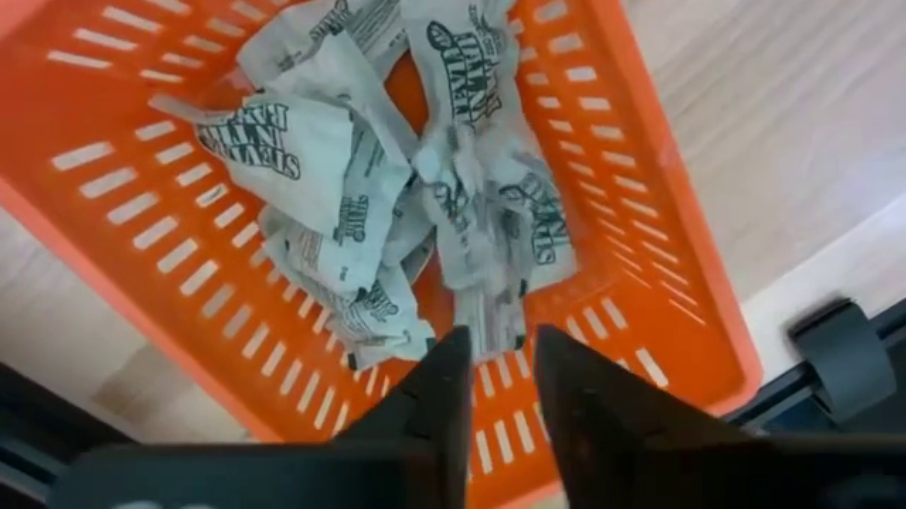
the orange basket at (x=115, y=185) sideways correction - Left by 0.085 metres
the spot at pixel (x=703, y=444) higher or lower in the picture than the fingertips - Lower
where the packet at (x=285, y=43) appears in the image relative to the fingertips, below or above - Above
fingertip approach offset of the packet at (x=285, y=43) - 0.034 metres
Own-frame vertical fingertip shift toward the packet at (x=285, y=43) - Up
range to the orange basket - 0.099 metres
